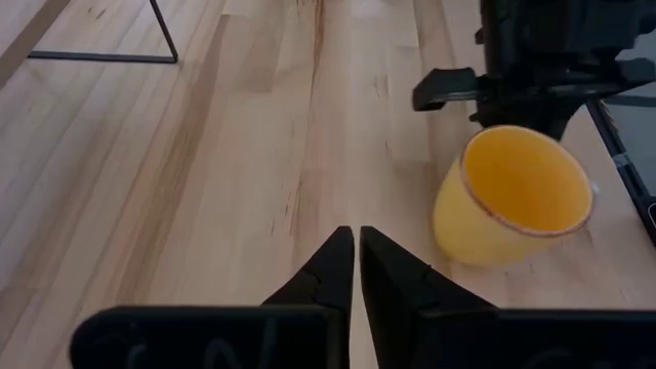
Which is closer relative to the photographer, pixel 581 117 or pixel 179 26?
pixel 581 117

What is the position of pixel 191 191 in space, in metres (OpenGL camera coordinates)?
(-0.135, -0.003, -0.321)

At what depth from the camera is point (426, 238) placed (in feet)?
1.01

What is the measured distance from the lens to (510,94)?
25.7 cm

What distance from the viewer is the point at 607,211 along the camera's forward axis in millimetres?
330

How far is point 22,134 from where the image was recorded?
13.73 inches

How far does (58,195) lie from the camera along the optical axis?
12.33 inches

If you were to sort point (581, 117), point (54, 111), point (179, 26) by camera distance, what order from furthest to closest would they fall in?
point (179, 26), point (581, 117), point (54, 111)

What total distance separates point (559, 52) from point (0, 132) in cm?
52.1

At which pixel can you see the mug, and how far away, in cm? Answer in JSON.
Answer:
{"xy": [513, 200], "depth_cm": 25.6}

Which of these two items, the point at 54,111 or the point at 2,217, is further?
the point at 54,111

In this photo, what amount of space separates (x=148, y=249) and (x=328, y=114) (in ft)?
0.75

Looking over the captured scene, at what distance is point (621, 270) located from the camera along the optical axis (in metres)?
0.30

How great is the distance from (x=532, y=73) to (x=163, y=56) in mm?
410

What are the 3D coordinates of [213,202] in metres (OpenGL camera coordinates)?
(-0.111, -0.013, -0.316)

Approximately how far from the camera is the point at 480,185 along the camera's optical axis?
258 mm

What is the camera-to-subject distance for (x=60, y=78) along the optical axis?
0.40m

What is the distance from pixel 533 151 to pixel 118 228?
0.35m
